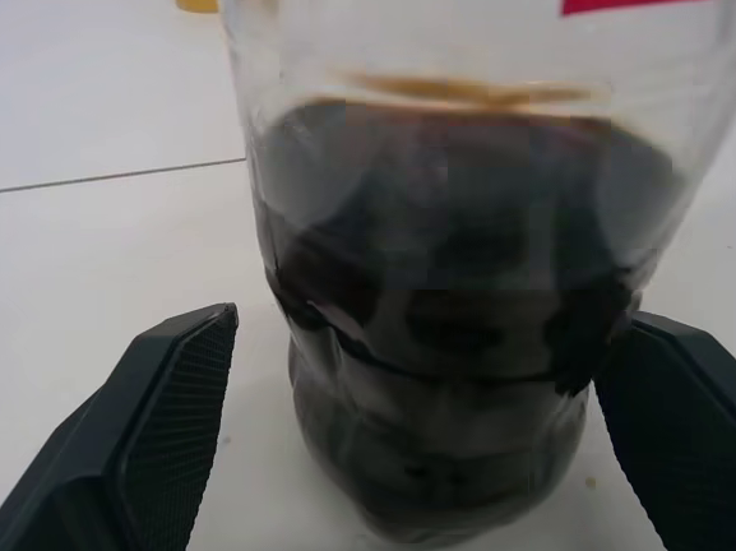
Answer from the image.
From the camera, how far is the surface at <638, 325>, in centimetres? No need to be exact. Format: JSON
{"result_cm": 8}
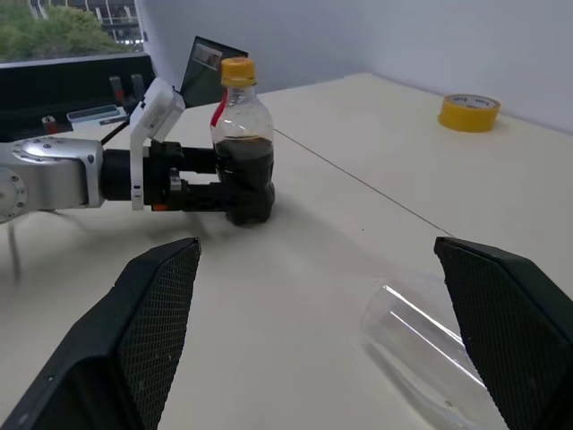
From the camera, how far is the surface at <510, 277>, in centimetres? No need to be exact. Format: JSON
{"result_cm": 7}
